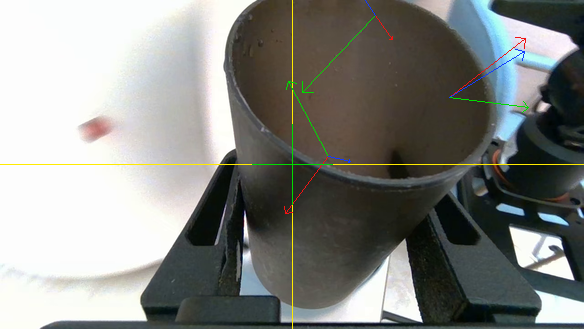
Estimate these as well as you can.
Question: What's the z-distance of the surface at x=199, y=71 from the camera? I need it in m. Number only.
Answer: 0.119

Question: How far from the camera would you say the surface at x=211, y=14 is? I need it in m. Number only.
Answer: 0.113

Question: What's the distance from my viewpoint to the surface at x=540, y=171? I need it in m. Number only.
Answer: 0.328

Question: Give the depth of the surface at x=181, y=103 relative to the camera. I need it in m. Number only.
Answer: 0.121

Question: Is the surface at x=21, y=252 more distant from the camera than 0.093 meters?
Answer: Yes.

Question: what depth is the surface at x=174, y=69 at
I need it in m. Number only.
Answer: 0.109

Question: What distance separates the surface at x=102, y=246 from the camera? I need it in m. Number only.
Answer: 0.162

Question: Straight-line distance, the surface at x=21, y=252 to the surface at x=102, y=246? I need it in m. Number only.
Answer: 0.042

